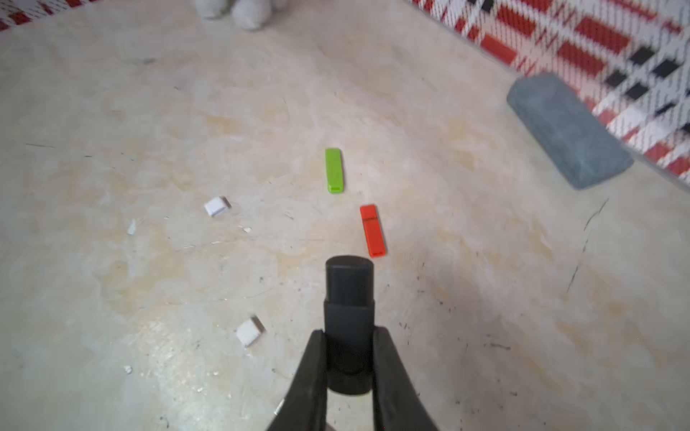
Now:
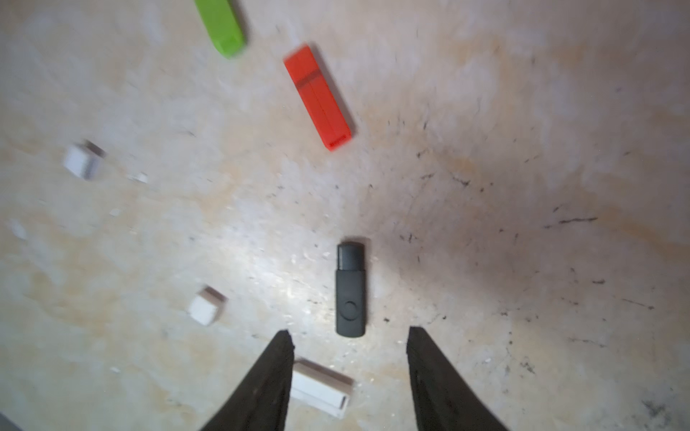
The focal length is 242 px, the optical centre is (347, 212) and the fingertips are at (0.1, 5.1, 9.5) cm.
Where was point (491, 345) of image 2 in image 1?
[448, 426]
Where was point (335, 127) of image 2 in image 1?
[377, 247]
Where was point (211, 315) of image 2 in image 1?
[252, 339]
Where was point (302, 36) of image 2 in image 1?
[371, 200]
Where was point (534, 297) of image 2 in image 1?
[477, 394]
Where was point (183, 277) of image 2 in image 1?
[241, 303]
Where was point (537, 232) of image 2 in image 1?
[478, 347]
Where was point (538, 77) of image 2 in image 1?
[480, 262]
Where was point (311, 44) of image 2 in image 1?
[375, 205]
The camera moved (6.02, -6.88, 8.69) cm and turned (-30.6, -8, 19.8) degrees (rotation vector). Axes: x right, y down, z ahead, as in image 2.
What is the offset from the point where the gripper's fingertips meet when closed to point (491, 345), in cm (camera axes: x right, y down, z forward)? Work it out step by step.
In image 1: (448, 426)
Lens distortion: small
Without the rotation = (448, 426) rotated by (30.6, 8, -19.8) degrees = (500, 227)
Disparity in y = 227 - 345 = -118 px
Pixels from centre = 227 - 212 = 15 px
Depth = (focal length · move down - pixels from centre · move ahead) / disparity = (242 · (-6.88) - 15 · 8.69) / (-118) = (-1664.96 - 130.35) / (-118) = -1795.31 / (-118) = 15.2 cm
Right of the camera ≈ 9.1 cm
Down from the camera ≈ 7.8 cm
From the fingertips = (right, down, depth) - fingertips = (9.1, 7.8, 15.2) - (0.1, 5.1, 9.5) = (9.0, 2.7, 5.7) cm
Between the fingers? no
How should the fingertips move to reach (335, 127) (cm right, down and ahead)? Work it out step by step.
In image 1: (377, 247)
Lens distortion: small
Without the rotation = (377, 247) rotated by (30.6, 8, -19.8) degrees = (403, 93)
Disparity in x = 403 - 335 = 68 px
Pixels from centre = 403 - 347 = 56 px
Depth = (focal length · move right - pixels from centre · move ahead) / disparity = (242 · 6.02 - 56 · 8.69) / 68 = (1456.84 - 486.64) / 68 = 970.2 / 68 = 14.3 cm
Right of the camera ≈ -0.7 cm
Down from the camera ≈ -4.7 cm
From the fingertips = (right, down, depth) - fingertips = (-0.7, -4.7, 14.3) - (0.1, 5.1, 9.5) = (-0.8, -9.8, 4.8) cm
Between the fingers? no
